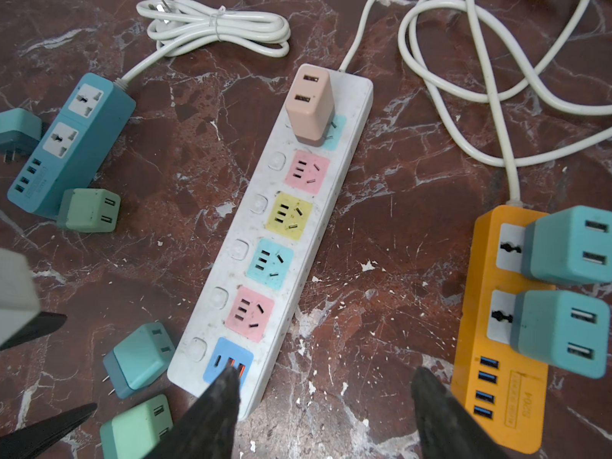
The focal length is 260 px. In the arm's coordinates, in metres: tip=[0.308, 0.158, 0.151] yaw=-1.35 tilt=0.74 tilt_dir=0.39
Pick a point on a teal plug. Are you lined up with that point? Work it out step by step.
Teal plug: at (560, 332)
Going straight down, the gripper lands at: (344, 334)
Gap right in the picture ≈ 0.125 m
Gap up in the picture ≈ 0.010 m
Picture right, in the arm's axes = (cos(yaw), sin(yaw)) = (cos(-1.35), sin(-1.35)) = (0.219, -0.976)
Picture up, in the arm's axes = (-sin(yaw), cos(yaw)) = (0.976, 0.219)
Move = gap right · picture right + gap up · picture up = 0.125 · (0.219, -0.976) + 0.010 · (0.976, 0.219) = (0.037, -0.120) m
New position = tip + move = (0.308, 0.158) + (0.037, -0.120) = (0.345, 0.038) m
Distance to move = √(0.037² + (-0.120)²) = 0.126 m
Lined up (within 0.02 m)? 0.126 ≥ 0.02, so no
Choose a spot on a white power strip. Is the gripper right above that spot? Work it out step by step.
White power strip: at (251, 292)
Going straight down, the gripper lands at: (344, 334)
Gap right in the picture ≈ -0.075 m
Gap up in the picture ≈ 0.034 m
Picture right, in the arm's axes = (cos(yaw), sin(yaw)) = (cos(-1.35), sin(-1.35)) = (0.219, -0.976)
Picture up, in the arm's axes = (-sin(yaw), cos(yaw)) = (0.976, 0.219)
Move = gap right · picture right + gap up · picture up = -0.075 · (0.219, -0.976) + 0.034 · (0.976, 0.219) = (0.017, 0.081) m
New position = tip + move = (0.308, 0.158) + (0.017, 0.081) = (0.325, 0.239) m
Distance to move = √(0.017² + 0.081²) = 0.083 m
Lined up (within 0.02 m)? 0.083 ≥ 0.02, so no
